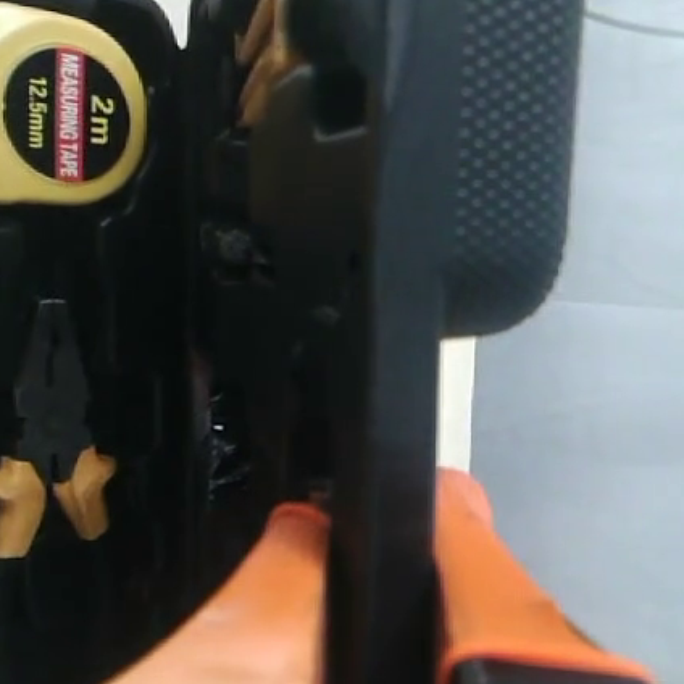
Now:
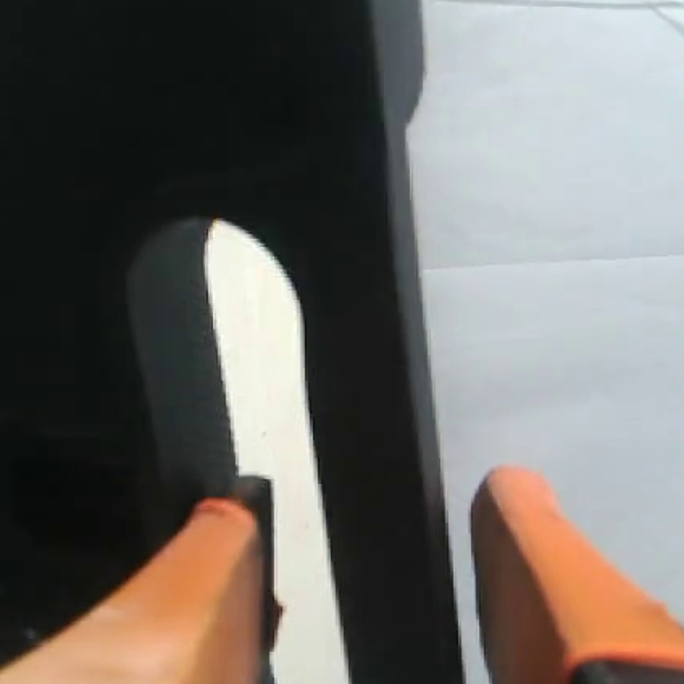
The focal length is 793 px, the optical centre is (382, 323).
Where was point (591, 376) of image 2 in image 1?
out of view
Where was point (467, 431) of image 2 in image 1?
[557, 482]
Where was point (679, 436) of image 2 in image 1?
out of view
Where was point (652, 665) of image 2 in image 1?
on the gripper
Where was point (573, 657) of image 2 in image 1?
on the gripper
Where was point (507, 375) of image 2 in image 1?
[606, 431]
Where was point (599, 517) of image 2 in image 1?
out of view
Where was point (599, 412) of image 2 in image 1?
out of view
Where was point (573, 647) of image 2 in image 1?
on the gripper
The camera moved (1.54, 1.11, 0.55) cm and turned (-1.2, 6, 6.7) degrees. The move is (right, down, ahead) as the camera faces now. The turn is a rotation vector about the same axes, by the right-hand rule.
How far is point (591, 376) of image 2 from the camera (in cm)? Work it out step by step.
Same point in image 1: out of view, so can't triangulate
Estimated depth ≈ 52.1 cm
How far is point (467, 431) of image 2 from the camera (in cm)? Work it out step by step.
Same point in image 1: (557, 482)
Lens distortion: small
Without the rotation = (557, 482) rotated by (1.2, -6, -6.7) degrees = (487, 446)
Parallax in x = 487 - 467 = 20 px
Pixels from centre = 487 - 382 = 105 px
Depth = (focal length * move right - pixels from centre * move ahead) / parallax = (793 * 1.54 - 105 * 0.55) / 20 = (1221.22 - 57.75) / 20 = 1163.47 / 20 = 58.2 cm
